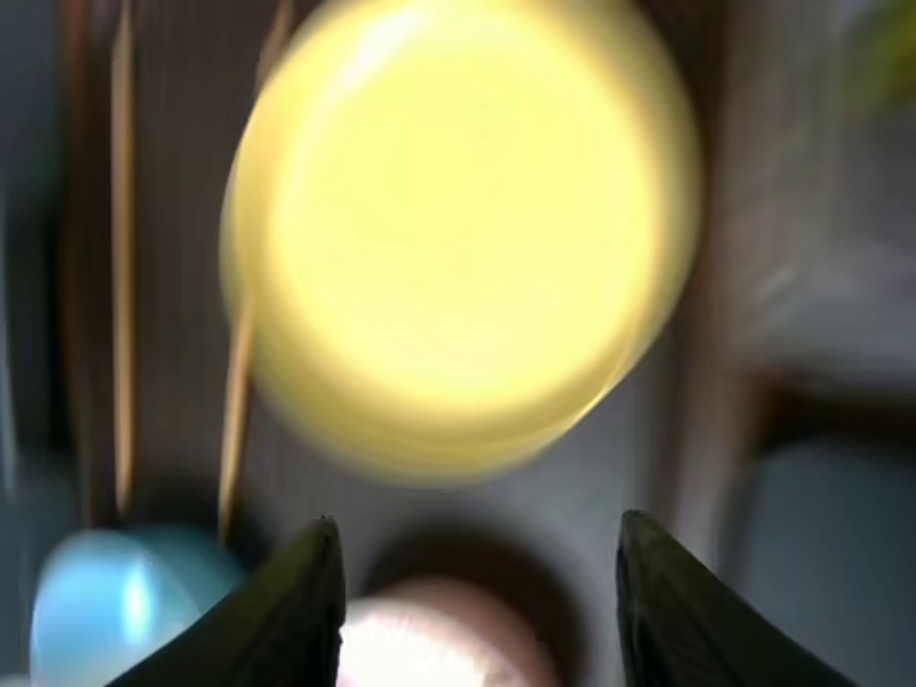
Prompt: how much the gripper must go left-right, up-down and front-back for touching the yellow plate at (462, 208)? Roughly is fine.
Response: 0 in left, 1 in up and 7 in forward

